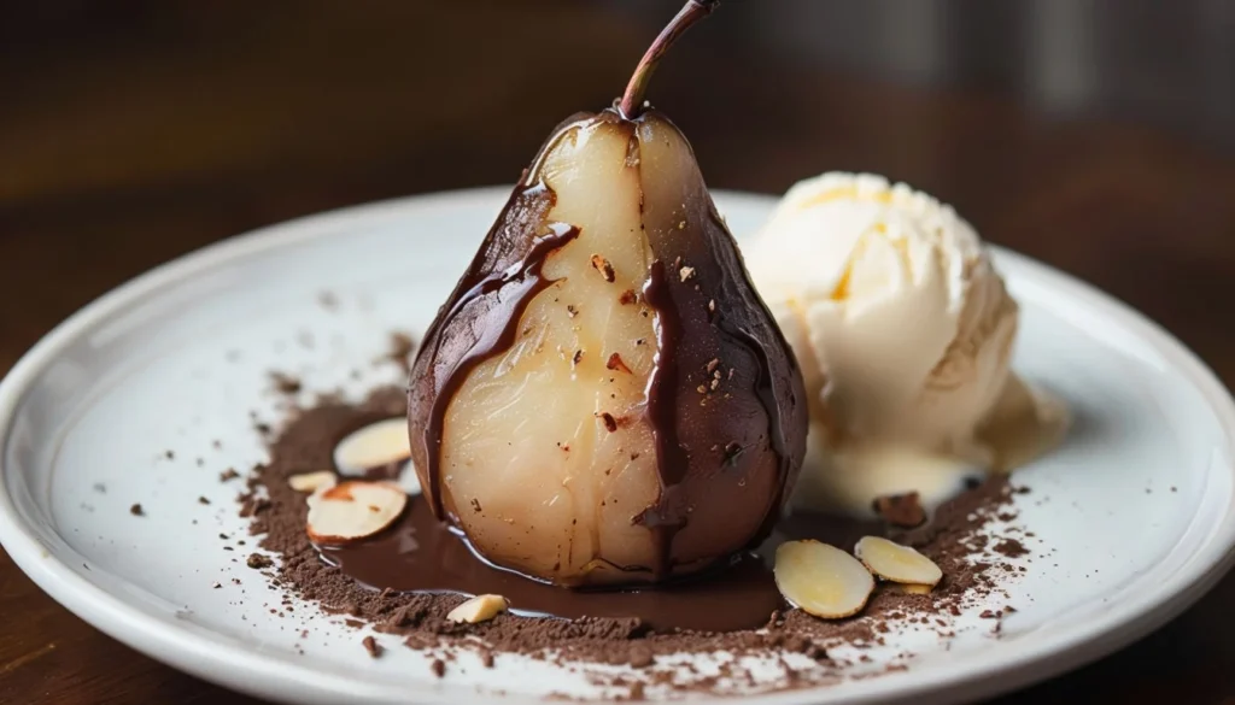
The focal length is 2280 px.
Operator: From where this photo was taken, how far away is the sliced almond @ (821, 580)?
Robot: ~0.389 m
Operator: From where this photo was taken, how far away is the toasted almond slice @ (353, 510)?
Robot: ~0.410 m
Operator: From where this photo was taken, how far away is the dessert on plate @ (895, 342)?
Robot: ~0.434 m
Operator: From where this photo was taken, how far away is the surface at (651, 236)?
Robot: ~0.380 m
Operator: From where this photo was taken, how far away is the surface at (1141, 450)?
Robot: ~0.430 m
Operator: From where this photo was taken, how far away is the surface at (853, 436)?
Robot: ~0.439 m
